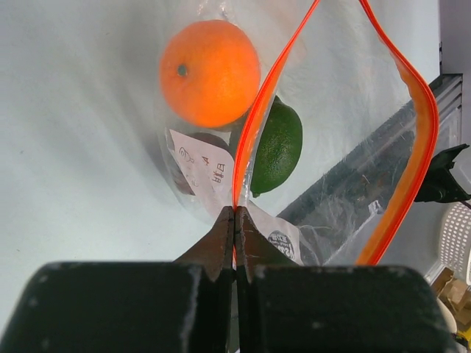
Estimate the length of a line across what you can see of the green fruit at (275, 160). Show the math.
Actual span ≈ 8.5 cm
Endpoints: (266, 191), (291, 108)
Span in the image = √((291 − 266)² + (191 − 108)²) = 87 px
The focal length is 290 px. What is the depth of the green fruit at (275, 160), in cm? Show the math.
Distance from the camera = focal length × actual span / span in the image = 290 × 8.5 / 87 = 28.3 cm
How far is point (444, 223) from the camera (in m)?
0.77
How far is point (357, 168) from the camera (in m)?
0.51
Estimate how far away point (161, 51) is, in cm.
28.3
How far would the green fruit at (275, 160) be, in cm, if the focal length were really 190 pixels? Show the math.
Distance from the camera = focal length × actual span / span in the image = 190 × 8.5 / 87 = 18.6 cm
